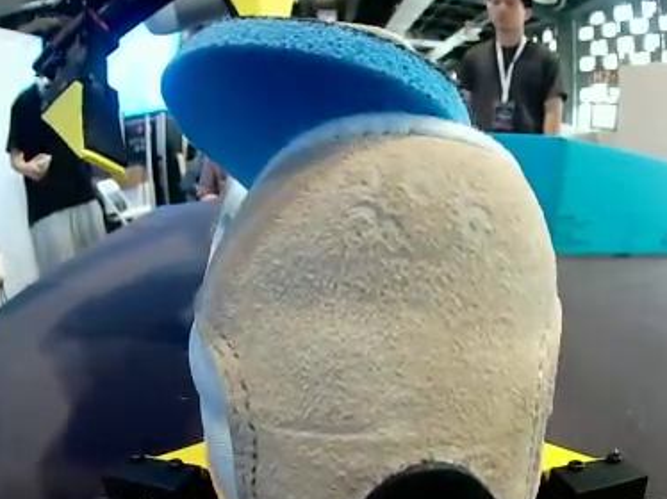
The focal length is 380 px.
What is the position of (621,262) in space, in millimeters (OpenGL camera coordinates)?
(344, -4, -356)

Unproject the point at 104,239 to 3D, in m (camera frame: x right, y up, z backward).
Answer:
(-0.402, 0.030, -0.572)

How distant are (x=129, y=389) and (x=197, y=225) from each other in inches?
17.80

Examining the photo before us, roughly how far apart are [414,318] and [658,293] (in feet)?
1.246

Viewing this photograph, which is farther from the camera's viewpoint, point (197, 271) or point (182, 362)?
point (197, 271)

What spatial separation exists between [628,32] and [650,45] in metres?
0.413

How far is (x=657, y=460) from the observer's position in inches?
3.85

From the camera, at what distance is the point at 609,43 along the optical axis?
3.821 metres

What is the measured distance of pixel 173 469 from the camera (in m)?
0.073

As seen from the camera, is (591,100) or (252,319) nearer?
(252,319)

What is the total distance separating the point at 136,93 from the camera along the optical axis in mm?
1876

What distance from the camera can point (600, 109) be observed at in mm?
4252

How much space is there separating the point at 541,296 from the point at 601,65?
244.94 inches

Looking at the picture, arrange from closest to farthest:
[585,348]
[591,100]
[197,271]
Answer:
[585,348] → [197,271] → [591,100]

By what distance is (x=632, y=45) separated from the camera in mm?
3472

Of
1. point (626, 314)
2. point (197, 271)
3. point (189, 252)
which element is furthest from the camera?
point (189, 252)

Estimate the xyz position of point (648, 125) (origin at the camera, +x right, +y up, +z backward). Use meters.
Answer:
(4.038, 1.858, -3.488)

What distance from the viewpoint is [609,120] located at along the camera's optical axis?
162.36 inches

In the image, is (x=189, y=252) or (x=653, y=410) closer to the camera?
(x=653, y=410)

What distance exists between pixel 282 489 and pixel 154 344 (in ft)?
0.688

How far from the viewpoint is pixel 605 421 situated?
0.131 m

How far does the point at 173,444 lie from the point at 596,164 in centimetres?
46.5

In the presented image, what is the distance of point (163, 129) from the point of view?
4.134 meters
